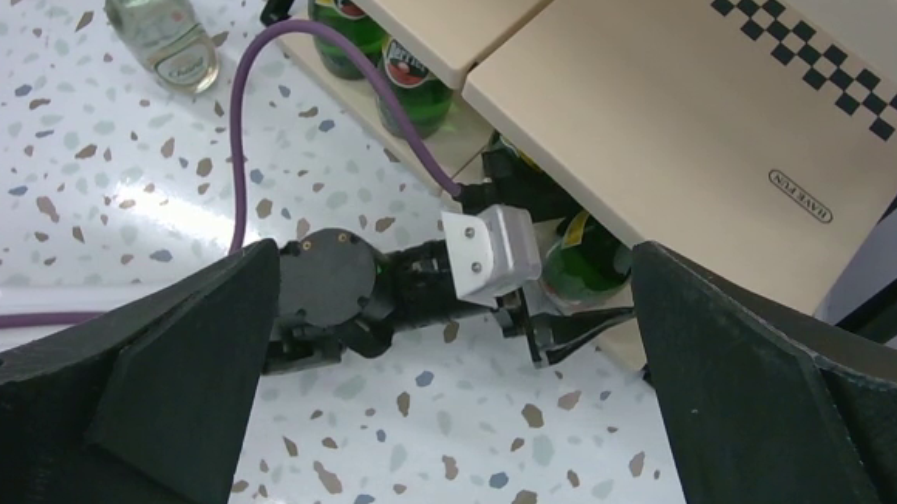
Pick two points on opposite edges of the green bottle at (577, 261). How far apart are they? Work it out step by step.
Real size ~ 5.7 cm
Edges: (557, 244), (615, 293)
Size in pixels = sqrt((615 - 557)**2 + (293 - 244)**2) = 76 px
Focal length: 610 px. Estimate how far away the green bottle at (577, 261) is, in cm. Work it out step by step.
Depth = focal length * real size / size in pixels = 610 * 5.7 / 76 = 45.8 cm
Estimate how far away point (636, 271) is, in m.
0.146
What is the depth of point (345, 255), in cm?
36.1
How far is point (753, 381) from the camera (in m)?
0.086
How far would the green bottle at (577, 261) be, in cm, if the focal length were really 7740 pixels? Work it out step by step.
Depth = focal length * real size / size in pixels = 7740 * 5.7 / 76 = 580.5 cm
